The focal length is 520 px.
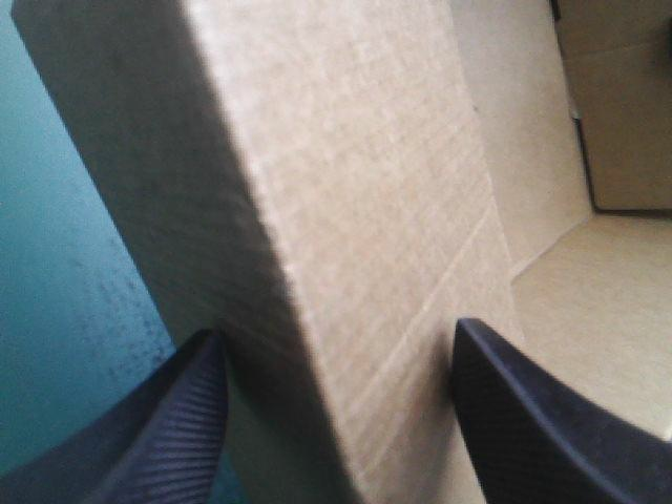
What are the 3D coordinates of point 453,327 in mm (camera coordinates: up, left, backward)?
(-27, -32, -137)

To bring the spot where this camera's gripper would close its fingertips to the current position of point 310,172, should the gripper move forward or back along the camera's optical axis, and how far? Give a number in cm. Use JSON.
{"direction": "back", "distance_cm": 2.7}

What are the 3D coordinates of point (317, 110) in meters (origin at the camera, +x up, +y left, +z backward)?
(0.022, 0.003, -0.098)

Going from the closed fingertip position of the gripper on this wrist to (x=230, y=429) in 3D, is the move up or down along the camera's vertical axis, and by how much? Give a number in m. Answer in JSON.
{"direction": "down", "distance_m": 0.032}

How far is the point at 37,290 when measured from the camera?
0.33 m

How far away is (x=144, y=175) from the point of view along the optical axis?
11.9 cm

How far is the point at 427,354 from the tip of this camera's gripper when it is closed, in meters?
0.02

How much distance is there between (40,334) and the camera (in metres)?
0.32

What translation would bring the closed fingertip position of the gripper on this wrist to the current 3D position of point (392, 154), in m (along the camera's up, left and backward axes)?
(0.048, -0.012, 0.000)

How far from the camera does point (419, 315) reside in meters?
0.12

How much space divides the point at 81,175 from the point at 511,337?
0.30 m

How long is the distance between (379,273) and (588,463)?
53mm

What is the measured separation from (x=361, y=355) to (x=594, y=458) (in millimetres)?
45

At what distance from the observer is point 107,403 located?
1.058 feet

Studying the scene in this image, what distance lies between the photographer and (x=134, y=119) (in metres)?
0.11

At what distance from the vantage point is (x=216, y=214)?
9.6 cm

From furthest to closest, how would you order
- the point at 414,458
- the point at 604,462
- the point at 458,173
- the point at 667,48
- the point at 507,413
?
the point at 667,48, the point at 458,173, the point at 414,458, the point at 507,413, the point at 604,462

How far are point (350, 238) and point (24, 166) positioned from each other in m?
0.33

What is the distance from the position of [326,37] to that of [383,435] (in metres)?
0.08

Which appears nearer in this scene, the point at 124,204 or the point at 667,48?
the point at 124,204

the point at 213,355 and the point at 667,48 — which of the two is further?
the point at 667,48

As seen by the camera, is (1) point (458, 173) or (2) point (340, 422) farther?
(1) point (458, 173)

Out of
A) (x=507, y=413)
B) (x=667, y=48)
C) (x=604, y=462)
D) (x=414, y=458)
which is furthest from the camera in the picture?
(x=667, y=48)

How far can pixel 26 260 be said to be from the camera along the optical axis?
334 millimetres

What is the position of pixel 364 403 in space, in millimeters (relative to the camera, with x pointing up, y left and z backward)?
(-34, -6, -100)

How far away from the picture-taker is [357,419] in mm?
98

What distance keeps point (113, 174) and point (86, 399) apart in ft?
0.78
